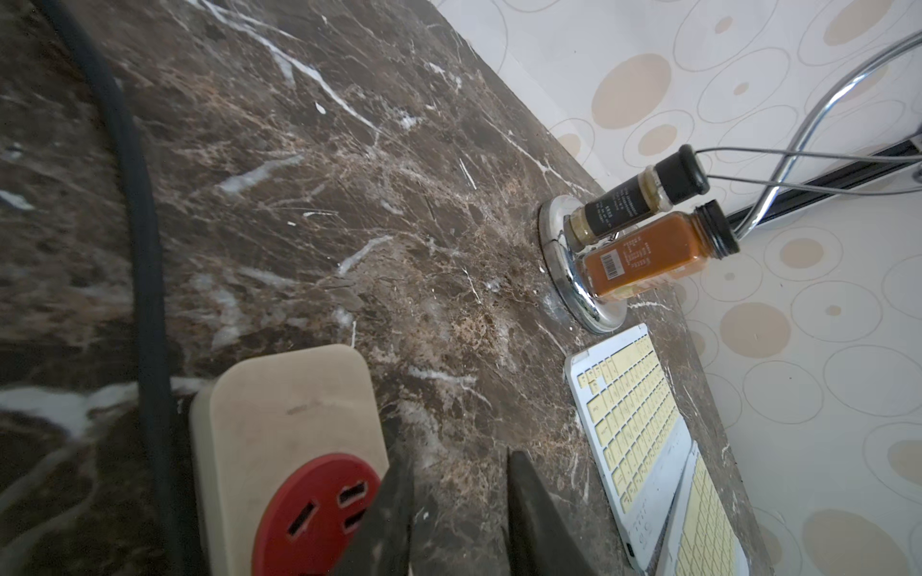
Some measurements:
in-plane offset from the gripper axis to the power strip @ (289, 399)	Left by 4.8 centimetres; up by 1.9 centimetres
gripper advance to level with the power strip @ (289, 399)	0.7 centimetres
